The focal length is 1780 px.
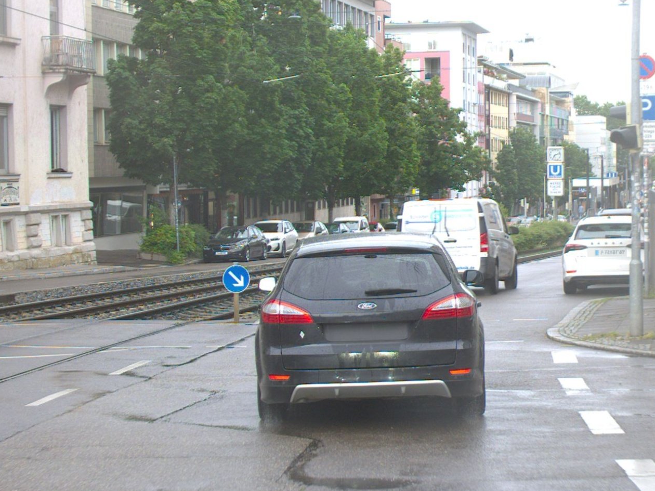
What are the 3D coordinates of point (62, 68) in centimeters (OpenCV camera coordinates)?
(-872, -579, 5890)

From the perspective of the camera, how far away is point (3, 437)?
13.7m

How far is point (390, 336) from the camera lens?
1295 centimetres

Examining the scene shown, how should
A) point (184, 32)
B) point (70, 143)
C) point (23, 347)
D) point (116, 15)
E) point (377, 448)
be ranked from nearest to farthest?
point (377, 448) < point (23, 347) < point (70, 143) < point (184, 32) < point (116, 15)

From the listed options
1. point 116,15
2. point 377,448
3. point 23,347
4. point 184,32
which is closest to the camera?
point 377,448

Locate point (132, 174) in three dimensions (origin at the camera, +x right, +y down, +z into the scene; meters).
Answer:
(-8.48, -3.07, 77.82)

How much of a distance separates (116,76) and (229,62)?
5926mm

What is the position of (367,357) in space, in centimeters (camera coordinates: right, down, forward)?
(29, 81, 1298)

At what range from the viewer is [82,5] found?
2400 inches

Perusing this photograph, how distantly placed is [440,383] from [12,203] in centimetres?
4372

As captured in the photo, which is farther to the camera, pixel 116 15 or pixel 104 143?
pixel 116 15

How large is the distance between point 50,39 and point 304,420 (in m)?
46.2

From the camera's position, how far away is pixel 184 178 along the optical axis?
70646 millimetres

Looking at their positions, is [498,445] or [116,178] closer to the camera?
[498,445]

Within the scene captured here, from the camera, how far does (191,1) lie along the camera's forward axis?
231 ft

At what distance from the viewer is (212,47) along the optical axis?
2757 inches

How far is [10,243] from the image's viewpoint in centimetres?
5536

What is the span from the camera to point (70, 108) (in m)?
61.1

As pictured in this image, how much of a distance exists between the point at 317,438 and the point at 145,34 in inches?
2613

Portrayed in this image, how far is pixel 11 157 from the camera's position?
182 ft

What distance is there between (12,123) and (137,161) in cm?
1539

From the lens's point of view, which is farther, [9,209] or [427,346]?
[9,209]

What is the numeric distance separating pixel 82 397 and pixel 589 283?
697 inches
